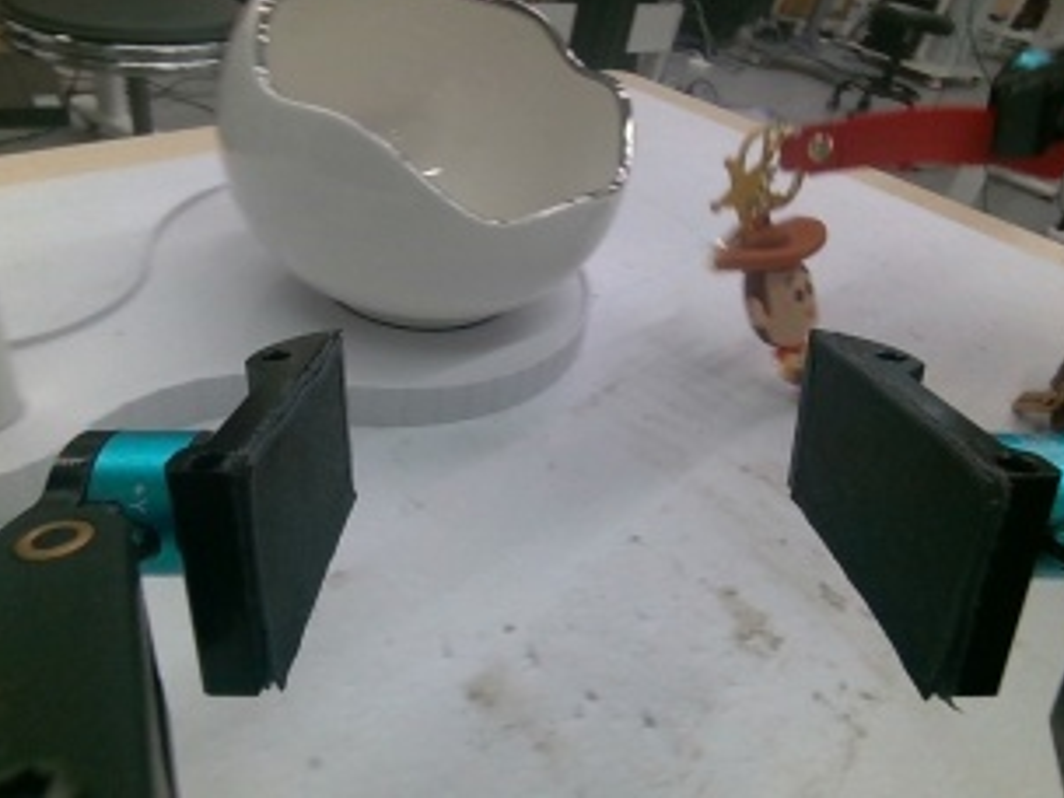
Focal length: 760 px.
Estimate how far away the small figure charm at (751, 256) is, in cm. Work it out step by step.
True size ≈ 3.4 cm
Endpoints: (715, 259), (813, 253)
Size in pixels = √((813 - 715)² + (259 - 253)²) = 98 px
Distance from the camera = focal length × true size / size in pixels = 760 × 3.4 / 98 = 26.4 cm
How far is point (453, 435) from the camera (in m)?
0.243
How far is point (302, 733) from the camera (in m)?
0.156
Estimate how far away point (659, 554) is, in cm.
21.6
